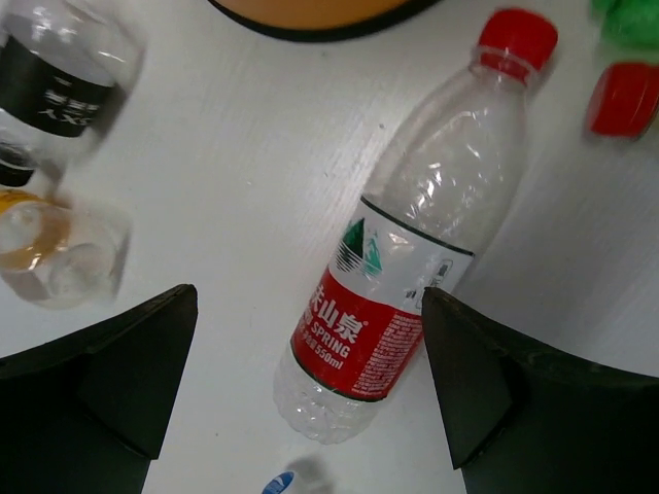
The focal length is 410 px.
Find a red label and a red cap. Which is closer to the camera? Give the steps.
Red label: pixel (355, 344), depth ~ 19.0 cm
Red cap: pixel (520, 33), depth ~ 16.5 cm
Compare the depths: 16.5 < 19.0
Answer: red cap
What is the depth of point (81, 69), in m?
0.243
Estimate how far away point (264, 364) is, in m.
0.282
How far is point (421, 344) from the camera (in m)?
0.245
